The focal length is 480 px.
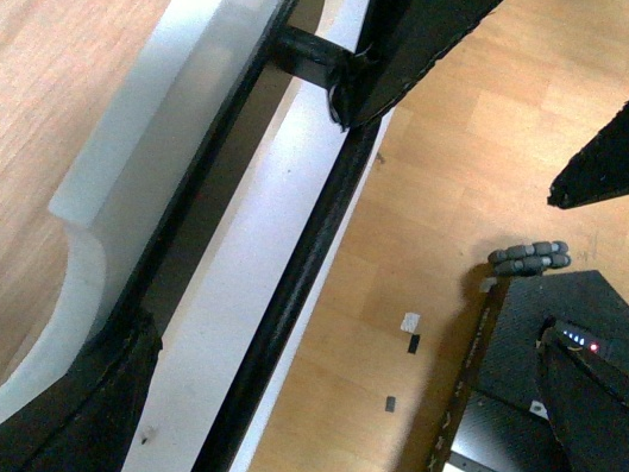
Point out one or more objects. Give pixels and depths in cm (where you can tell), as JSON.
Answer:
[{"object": "drawer", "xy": [206, 334]}, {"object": "wood-laminate floor", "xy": [476, 192], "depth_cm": 96.3}]

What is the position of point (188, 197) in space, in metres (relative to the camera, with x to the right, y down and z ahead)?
(-0.025, -0.008, 0.095)

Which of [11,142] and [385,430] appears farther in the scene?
[385,430]

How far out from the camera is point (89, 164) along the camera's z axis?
0.241 feet

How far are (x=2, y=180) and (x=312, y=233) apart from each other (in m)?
0.155

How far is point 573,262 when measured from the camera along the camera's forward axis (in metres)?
0.943

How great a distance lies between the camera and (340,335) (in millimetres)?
934

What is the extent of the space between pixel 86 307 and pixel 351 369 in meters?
0.883

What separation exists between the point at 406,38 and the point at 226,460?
93 millimetres

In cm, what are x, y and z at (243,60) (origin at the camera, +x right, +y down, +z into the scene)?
(-1.5, -3.7, 9.8)

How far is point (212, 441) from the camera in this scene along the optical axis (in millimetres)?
101

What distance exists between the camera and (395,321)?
936 millimetres

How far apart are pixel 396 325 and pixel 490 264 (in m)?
0.220

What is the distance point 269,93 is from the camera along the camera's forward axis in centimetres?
11.2

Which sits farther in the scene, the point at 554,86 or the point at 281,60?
the point at 554,86

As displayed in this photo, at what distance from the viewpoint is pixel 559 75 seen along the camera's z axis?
0.987 meters

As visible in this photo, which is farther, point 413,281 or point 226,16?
point 413,281

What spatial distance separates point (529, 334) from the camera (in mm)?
819
